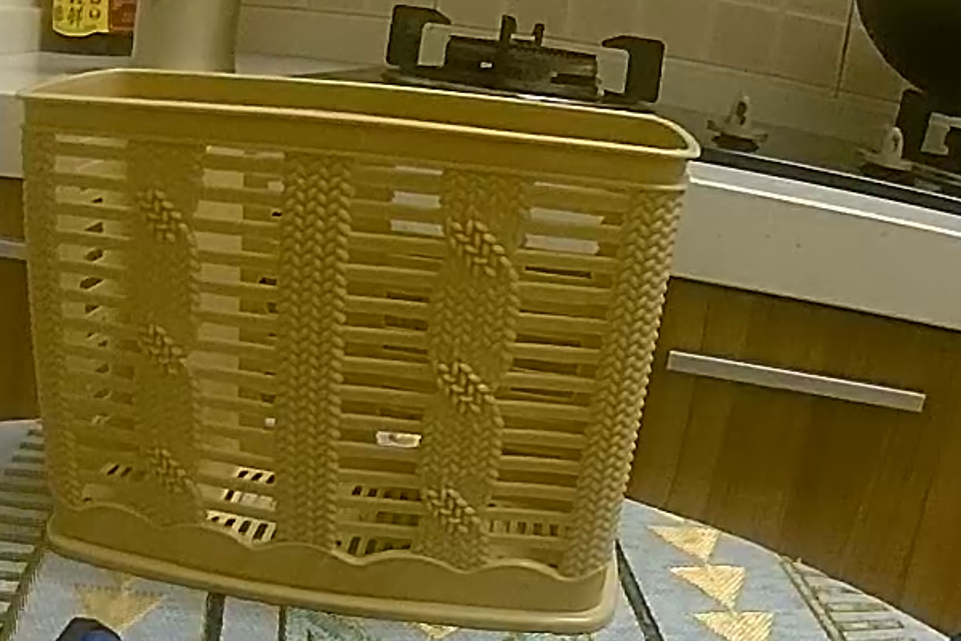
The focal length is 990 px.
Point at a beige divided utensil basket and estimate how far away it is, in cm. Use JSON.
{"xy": [345, 334], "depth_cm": 25.6}
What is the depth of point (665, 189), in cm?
24.4
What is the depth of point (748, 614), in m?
0.31
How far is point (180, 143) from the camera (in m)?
0.24
